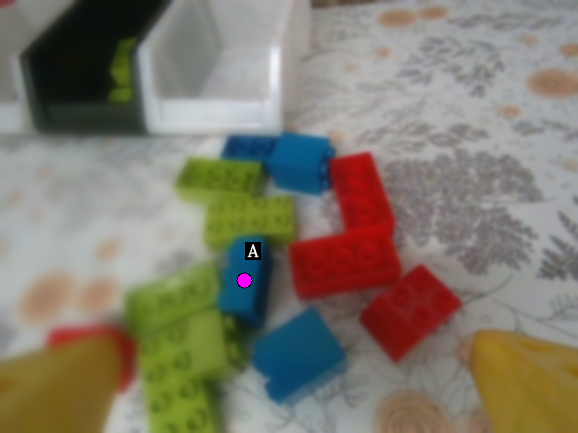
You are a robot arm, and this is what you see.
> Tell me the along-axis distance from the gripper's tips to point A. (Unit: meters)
0.102 metres
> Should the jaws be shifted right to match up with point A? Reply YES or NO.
NO
